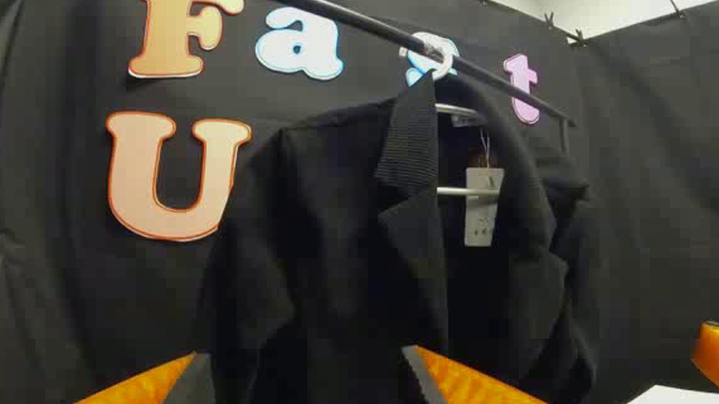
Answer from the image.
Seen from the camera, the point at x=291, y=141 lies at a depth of 0.409 m.
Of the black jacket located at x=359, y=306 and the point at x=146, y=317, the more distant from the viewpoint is the point at x=146, y=317.
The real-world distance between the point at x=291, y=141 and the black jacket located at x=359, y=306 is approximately 0.202 m.
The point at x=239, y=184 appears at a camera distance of 0.418 m.
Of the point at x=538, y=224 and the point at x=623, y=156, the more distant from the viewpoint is the point at x=623, y=156.
